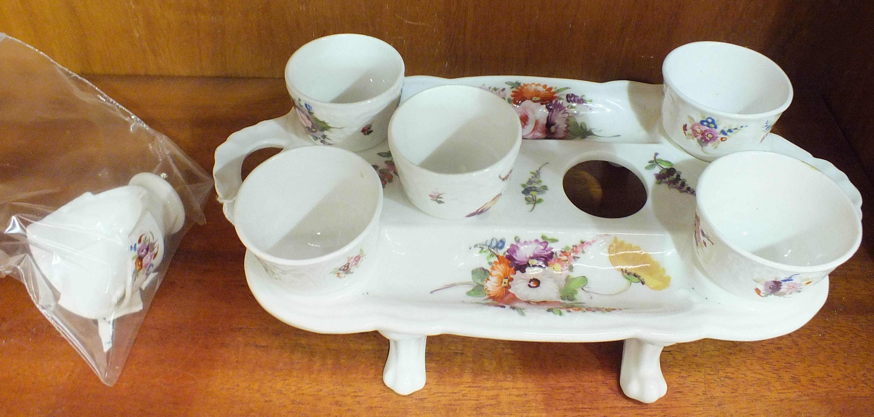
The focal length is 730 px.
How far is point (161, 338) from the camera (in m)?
0.26
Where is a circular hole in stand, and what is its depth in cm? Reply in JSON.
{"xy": [604, 189], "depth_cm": 29.5}
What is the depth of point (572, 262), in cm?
24.7
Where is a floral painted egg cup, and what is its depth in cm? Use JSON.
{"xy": [771, 224], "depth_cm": 25.3}
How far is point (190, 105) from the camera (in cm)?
33.1
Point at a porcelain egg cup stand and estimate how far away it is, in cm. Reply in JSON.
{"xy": [542, 242], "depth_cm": 24.8}
